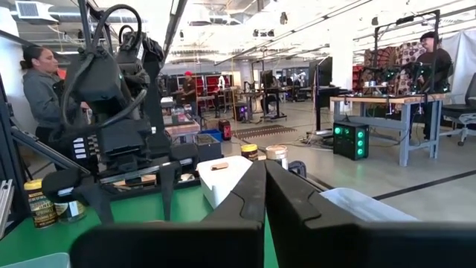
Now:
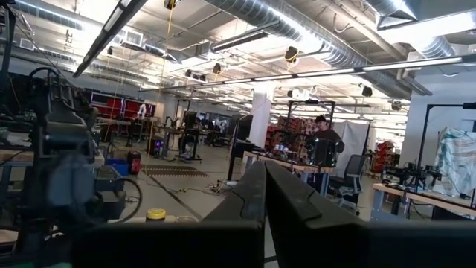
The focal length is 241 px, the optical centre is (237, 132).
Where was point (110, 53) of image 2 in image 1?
[182, 36]
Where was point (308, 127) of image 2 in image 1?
[404, 54]
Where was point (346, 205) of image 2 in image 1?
[472, 135]
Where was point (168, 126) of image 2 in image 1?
[248, 91]
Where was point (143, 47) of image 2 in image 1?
[208, 20]
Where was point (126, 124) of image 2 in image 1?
[211, 98]
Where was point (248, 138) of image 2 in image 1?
[331, 83]
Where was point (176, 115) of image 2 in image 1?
[253, 78]
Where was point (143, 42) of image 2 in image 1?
[206, 15]
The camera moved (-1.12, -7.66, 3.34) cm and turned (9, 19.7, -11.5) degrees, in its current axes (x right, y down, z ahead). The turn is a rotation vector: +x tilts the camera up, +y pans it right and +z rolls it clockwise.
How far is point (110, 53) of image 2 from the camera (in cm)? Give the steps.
Match in image 1: (182, 36)
Lens distortion: small
Without the rotation = (182, 36) rotated by (-9, -19.7, 11.5) degrees = (110, 50)
Parallax in y = 50 - 53 = -3 px, too small to triangulate
Depth ≈ 511.0 cm
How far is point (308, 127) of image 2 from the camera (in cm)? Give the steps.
Match in image 1: (404, 54)
Lens distortion: small
Without the rotation = (404, 54) rotated by (-9, -19.7, 11.5) degrees = (306, 124)
Parallax in y = 124 - 127 = -3 px, too small to triangulate
Depth ≈ 402.3 cm
